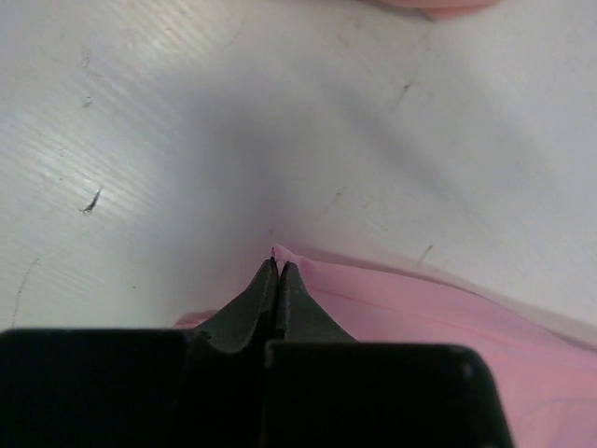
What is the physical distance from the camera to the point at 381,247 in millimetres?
193

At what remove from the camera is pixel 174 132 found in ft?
0.491

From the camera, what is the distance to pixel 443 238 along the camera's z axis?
20.1cm

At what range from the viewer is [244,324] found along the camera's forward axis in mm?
84

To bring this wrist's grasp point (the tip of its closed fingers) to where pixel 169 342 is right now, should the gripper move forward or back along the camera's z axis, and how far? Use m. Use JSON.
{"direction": "back", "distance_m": 0.115}

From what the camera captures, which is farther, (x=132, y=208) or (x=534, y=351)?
(x=534, y=351)

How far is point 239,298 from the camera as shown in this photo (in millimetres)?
102

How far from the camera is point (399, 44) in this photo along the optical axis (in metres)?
0.159

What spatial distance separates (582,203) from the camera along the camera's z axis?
21.7 centimetres

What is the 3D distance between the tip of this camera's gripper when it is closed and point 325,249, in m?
0.042

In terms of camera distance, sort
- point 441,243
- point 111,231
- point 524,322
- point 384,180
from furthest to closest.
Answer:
1. point 524,322
2. point 441,243
3. point 384,180
4. point 111,231

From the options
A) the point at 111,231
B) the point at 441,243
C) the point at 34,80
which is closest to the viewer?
the point at 34,80

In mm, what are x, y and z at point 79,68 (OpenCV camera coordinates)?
(-81, -59, 134)

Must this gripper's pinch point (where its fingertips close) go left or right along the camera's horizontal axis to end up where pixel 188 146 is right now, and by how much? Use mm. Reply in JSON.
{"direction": "left", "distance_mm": 39}

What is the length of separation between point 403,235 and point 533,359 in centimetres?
16.0

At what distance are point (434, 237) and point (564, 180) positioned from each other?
3.39 inches

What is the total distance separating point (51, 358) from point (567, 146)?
9.69 inches

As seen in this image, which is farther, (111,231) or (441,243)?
(441,243)

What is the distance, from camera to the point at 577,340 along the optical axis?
26.3 cm

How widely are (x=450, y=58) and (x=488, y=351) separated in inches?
7.43

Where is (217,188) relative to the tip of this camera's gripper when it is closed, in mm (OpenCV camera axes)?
(-29, -35, 13)

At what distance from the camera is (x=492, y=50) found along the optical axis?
0.559 feet

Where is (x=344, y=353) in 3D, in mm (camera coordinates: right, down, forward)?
(4, 11, 33)

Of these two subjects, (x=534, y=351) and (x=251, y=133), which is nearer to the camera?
(x=251, y=133)

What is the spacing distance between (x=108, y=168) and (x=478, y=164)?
6.97 inches

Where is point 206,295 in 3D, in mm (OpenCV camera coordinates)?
(-44, 34, 179)

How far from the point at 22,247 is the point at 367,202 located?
0.154 meters
